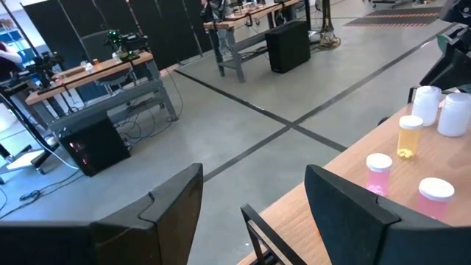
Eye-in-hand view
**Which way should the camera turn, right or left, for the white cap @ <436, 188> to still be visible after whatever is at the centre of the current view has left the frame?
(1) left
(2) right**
(2)

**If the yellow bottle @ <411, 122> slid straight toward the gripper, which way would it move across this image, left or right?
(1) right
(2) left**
(2)

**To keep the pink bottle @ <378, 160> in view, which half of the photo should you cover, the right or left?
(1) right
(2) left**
(2)

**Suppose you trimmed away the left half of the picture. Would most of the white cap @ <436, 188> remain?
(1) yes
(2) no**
(1)

